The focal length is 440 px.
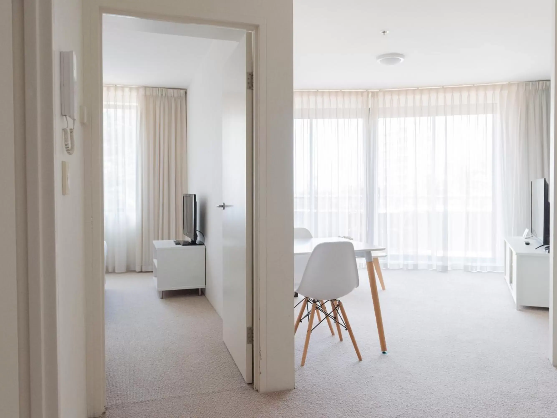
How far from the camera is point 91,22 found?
226cm

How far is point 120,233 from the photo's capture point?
6.41 meters

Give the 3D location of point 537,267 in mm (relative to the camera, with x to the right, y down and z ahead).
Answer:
(2490, 567, 4240)

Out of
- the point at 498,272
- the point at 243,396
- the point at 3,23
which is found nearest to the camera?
the point at 3,23

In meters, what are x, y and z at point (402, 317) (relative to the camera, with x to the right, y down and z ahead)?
(1.15, 1.01, 4.11)

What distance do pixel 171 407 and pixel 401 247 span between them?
4.76 meters

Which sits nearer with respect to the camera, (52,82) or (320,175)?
(52,82)

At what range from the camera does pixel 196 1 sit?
241 cm

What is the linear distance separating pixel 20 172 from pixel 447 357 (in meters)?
2.89

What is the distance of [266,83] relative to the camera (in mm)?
2542

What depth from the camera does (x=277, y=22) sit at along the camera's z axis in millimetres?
2541

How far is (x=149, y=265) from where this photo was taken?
656cm

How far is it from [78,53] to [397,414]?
2403mm

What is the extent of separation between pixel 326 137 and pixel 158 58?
2.64 m

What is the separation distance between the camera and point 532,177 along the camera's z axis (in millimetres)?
5965

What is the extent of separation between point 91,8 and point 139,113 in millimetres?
4302

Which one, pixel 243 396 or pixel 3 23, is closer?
pixel 3 23

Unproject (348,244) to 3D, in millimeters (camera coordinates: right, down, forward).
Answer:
(471, 236, 2978)

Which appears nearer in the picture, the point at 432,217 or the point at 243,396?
the point at 243,396

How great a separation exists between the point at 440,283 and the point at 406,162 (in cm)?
185

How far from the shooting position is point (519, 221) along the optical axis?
6.00 m

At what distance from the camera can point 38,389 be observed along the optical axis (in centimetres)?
131

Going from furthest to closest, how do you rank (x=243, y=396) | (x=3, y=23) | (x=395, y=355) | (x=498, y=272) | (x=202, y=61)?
1. (x=498, y=272)
2. (x=202, y=61)
3. (x=395, y=355)
4. (x=243, y=396)
5. (x=3, y=23)
